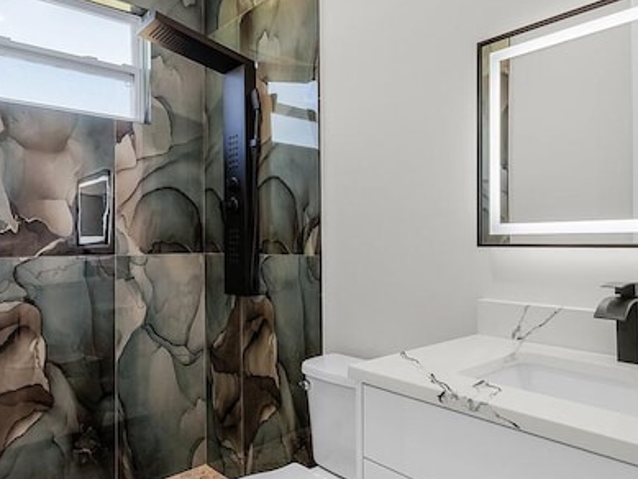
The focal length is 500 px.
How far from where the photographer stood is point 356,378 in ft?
3.50

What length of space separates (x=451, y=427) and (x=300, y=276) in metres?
1.19

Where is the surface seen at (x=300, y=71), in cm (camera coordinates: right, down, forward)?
(-7, -67, 204)

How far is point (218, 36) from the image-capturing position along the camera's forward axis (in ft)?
8.36

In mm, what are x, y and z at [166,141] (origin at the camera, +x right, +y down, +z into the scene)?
(-724, -466, 2464)

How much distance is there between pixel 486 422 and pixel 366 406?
11.9 inches

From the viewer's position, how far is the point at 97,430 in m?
2.27

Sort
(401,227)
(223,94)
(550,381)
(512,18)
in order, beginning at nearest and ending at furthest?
(550,381), (512,18), (401,227), (223,94)

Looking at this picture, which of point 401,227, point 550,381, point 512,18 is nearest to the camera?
point 550,381

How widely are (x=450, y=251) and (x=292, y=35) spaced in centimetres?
116

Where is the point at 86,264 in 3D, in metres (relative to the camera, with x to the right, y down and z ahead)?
(-1.00, 0.11, 2.24)

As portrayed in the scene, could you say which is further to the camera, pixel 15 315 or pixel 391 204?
pixel 15 315

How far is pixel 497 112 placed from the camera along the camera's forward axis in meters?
1.37

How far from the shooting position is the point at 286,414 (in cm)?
205

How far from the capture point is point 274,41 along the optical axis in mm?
2176

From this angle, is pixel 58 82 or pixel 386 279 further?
pixel 58 82

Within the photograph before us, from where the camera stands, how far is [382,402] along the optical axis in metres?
1.02

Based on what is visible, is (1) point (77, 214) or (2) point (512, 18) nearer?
(2) point (512, 18)

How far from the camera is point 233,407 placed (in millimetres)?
2365

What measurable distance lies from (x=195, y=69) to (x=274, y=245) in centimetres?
106

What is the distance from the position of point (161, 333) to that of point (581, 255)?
1919 millimetres

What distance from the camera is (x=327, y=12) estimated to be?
192cm

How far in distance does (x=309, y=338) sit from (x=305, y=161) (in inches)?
27.5
